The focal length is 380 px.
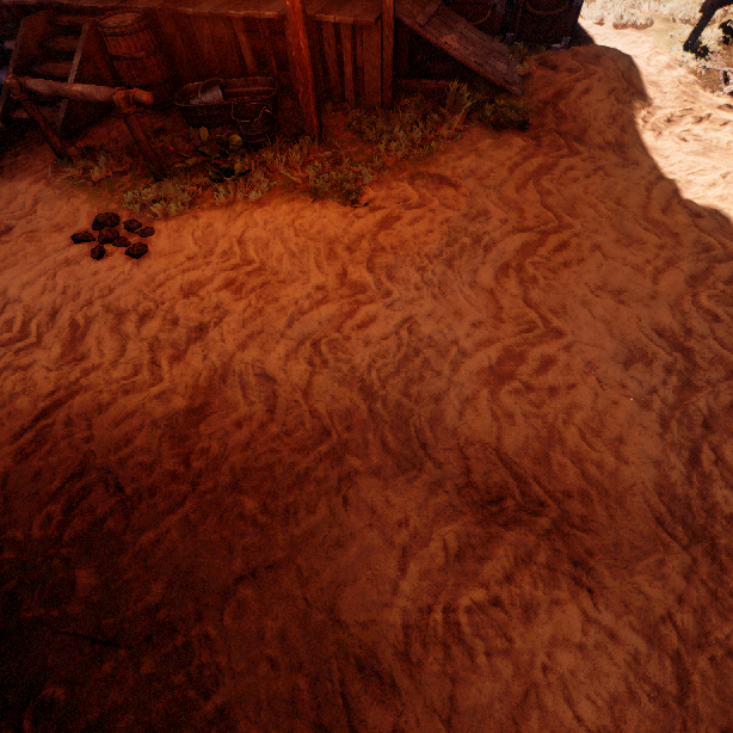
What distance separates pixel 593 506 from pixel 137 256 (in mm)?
4339

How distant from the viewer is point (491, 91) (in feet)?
15.9

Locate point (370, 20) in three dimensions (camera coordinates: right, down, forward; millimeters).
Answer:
(47, -4000, 4367)

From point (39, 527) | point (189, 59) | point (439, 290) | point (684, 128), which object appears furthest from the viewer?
point (189, 59)

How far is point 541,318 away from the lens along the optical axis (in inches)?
123

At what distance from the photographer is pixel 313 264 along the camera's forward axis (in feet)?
11.7

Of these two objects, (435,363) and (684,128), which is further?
(684,128)

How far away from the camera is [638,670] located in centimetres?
189

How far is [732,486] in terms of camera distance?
92.7 inches

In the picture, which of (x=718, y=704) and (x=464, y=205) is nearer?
(x=718, y=704)

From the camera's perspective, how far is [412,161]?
448 centimetres

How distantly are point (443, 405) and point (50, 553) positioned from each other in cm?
261

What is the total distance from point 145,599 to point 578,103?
21.4 ft

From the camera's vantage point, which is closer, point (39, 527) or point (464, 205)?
point (39, 527)

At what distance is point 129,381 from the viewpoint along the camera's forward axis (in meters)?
2.93

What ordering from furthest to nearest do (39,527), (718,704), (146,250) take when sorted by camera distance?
1. (146,250)
2. (39,527)
3. (718,704)

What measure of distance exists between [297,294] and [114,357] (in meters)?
1.58

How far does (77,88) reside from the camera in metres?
3.95

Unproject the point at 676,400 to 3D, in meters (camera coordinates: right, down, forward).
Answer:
(2.14, 0.23, 2.67)

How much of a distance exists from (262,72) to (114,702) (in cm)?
681

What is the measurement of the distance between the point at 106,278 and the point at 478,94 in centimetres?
482

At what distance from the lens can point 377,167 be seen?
4.39 m

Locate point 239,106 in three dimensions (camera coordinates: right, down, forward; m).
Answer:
(-1.57, -3.20, 4.65)
